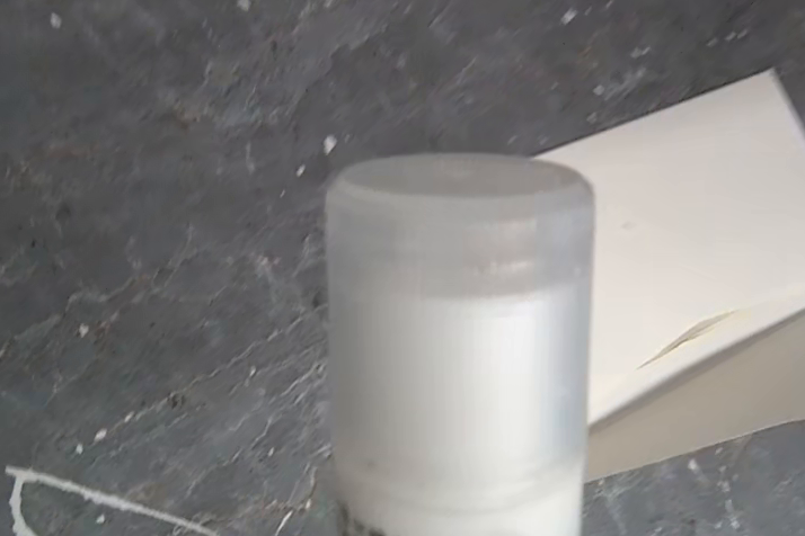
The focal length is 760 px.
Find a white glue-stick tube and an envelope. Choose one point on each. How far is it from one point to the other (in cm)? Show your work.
White glue-stick tube: pixel (458, 235), depth ≈ 6.0 cm
Envelope: pixel (744, 296), depth ≈ 34.6 cm
Gap across the image ≈ 13.4 cm
Depth gap = 34.6 - 6.0 = 28.6 cm
Total distance = sqrt(gap across the image^2 + depth gap^2) = sqrt(13.4^2 + 28.6^2) = 31.6 cm
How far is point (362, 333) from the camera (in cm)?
6.3
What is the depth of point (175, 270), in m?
0.278
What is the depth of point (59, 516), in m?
0.244
